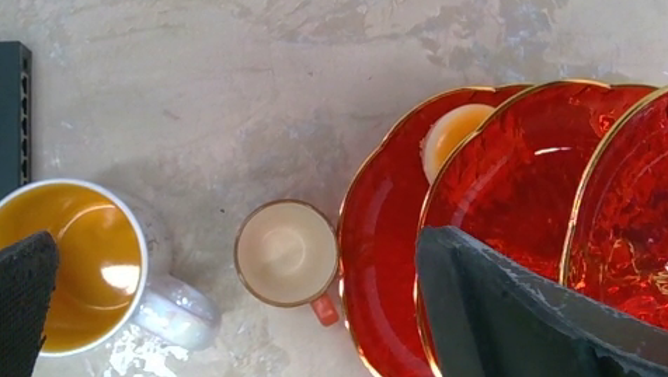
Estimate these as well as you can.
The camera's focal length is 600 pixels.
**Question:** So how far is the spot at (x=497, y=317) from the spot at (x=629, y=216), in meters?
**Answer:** 0.116 m

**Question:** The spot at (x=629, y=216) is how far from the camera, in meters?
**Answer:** 0.207 m

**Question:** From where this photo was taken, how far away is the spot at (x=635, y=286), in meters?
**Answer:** 0.210 m

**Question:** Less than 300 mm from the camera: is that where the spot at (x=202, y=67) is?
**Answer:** Nope

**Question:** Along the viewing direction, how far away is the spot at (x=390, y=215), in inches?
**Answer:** 16.1 in

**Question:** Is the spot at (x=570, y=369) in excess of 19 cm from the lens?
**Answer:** Nope

